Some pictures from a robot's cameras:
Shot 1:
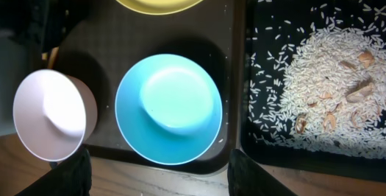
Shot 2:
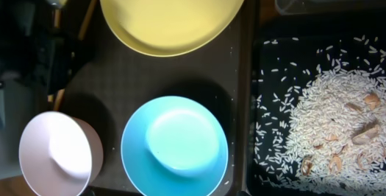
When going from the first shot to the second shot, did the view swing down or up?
up
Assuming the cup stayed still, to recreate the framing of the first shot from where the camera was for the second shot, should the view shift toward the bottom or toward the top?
toward the bottom
